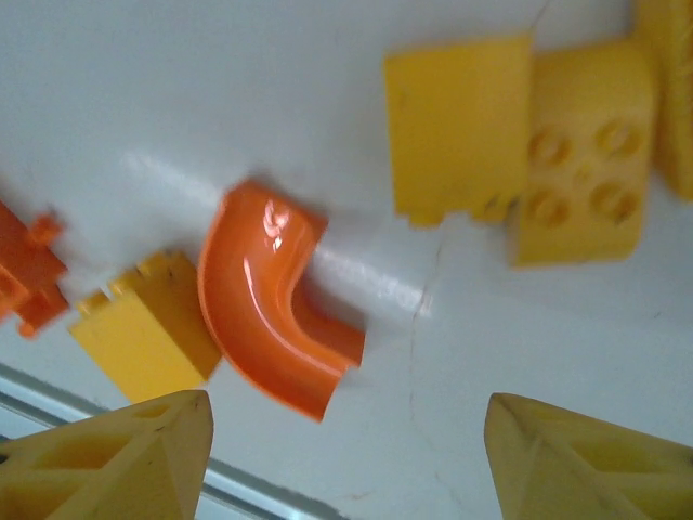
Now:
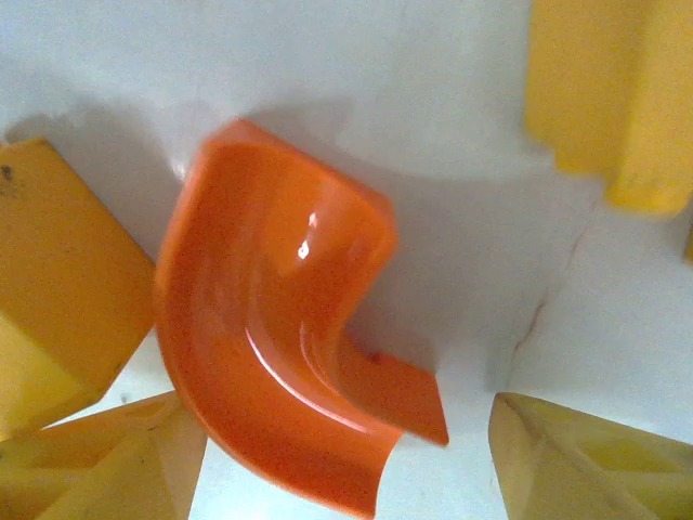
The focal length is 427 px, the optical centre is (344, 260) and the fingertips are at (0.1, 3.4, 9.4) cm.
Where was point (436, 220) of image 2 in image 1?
[354, 235]
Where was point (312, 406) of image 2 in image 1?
[286, 344]
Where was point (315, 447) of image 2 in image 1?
[288, 371]
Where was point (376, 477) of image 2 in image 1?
[327, 396]
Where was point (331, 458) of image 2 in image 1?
[298, 380]
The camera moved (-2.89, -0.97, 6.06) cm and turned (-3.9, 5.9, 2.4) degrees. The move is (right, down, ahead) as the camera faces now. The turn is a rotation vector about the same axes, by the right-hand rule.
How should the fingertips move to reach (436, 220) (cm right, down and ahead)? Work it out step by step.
Match in image 1: (354, 235)
Lens distortion: small
Corrected for the turn = (354, 235) rotated by (3.9, -5.9, -2.4) degrees = (308, 206)
Shift in x = 308 - 436 = -128 px
Pixels from centre = 308 - 344 = -36 px
Depth = (focal length × move right - pixels from centre × move ahead) / shift = (427 × (-2.89) - (-36) × 6.06) / (-128) = (-1234.03 - (-218.16)) / (-128) = -1015.87 / (-128) = 7.9 cm
Right of the camera = (x - centre x) × depth / focal length = (436 - 344) × 7.9 / 427 = 1.7 cm
Down from the camera = (y - centre y) × depth / focal length = (220 - 260) × 7.9 / 427 = -0.7 cm
Offset = (right, down, depth) - fingertips = (1.7, -0.7, 7.9) - (0.1, 3.4, 9.4) = (1.6, -4.1, -1.5) cm
Between the fingers? no
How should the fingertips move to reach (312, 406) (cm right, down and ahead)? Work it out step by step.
Match in image 1: (286, 344)
Lens distortion: small
Corrected for the turn = (286, 344) rotated by (3.9, -5.9, -2.4) degrees = (244, 319)
Shift in y = 319 - 406 = -87 px
Pixels from centre = 319 - 260 = 59 px
Depth = (focal length × move down - pixels from centre × move ahead) / shift = (427 × (-0.97) - 59 × 6.06) / (-87) = (-414.19 - 357.54) / (-87) = -771.73 / (-87) = 8.9 cm
Right of the camera = (x - centre x) × depth / focal length = (312 - 344) × 8.9 / 427 = -0.7 cm
Down from the camera = (y - centre y) × depth / focal length = (406 - 260) × 8.9 / 427 = 3.0 cm
Offset = (right, down, depth) - fingertips = (-0.7, 3.0, 8.9) - (0.1, 3.4, 9.4) = (-0.8, -0.4, -0.5) cm
Between the fingers? yes
